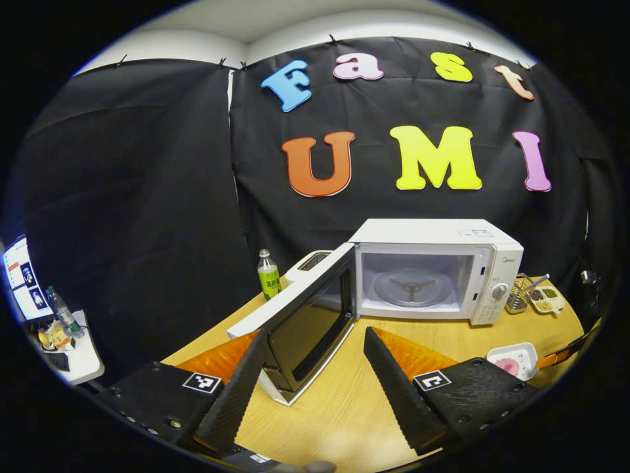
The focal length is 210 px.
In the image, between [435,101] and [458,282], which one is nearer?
[458,282]

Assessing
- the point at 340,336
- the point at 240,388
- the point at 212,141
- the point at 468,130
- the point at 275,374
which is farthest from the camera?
the point at 212,141

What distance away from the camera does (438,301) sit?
45.5cm

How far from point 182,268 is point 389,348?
0.868 meters

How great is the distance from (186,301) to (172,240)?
30.6 centimetres

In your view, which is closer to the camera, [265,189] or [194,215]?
[194,215]

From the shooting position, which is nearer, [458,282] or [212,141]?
[458,282]

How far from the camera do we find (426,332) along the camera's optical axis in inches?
15.93

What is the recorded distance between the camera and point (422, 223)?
54.6cm

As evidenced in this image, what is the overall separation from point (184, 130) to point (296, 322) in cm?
92.0

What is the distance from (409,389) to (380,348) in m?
0.046

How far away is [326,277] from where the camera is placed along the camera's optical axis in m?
0.337

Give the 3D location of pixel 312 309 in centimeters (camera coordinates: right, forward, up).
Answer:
(-0.4, 31.3, -13.1)

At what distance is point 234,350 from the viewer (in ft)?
0.338

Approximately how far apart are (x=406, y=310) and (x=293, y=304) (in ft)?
1.115

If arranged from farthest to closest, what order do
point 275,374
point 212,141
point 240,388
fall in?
point 212,141 → point 275,374 → point 240,388

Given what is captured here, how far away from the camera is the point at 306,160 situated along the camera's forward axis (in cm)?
79.4

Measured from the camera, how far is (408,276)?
59.8cm

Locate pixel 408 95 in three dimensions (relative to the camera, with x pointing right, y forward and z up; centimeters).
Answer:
(36.9, 59.9, 64.8)

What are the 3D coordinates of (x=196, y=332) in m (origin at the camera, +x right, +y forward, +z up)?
(-0.560, 0.774, -0.503)

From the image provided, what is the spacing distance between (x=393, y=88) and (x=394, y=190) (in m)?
0.508

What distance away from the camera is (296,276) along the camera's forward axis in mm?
493

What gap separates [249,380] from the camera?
8.7 centimetres
